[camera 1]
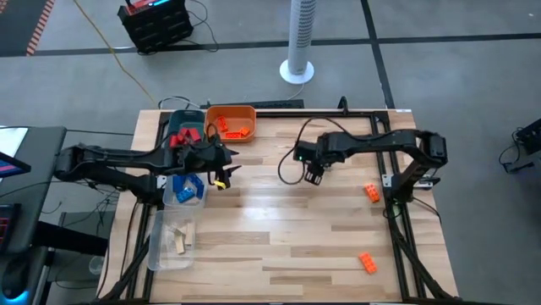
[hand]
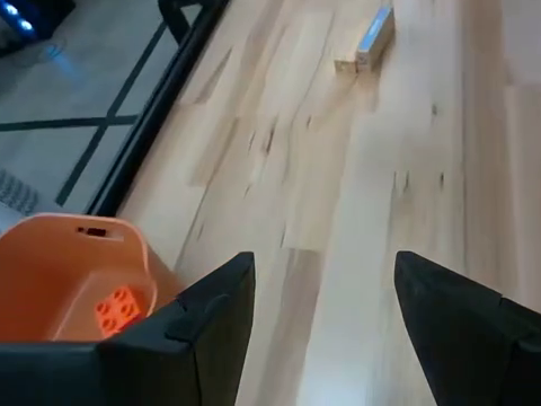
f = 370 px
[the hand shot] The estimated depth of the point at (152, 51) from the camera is two hundred thirty-five centimetres.
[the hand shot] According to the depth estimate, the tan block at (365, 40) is thirty-seven centimetres from the camera.
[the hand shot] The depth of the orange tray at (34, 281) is thirty-one centimetres.
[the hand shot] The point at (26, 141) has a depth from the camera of two hundred twenty-three centimetres.
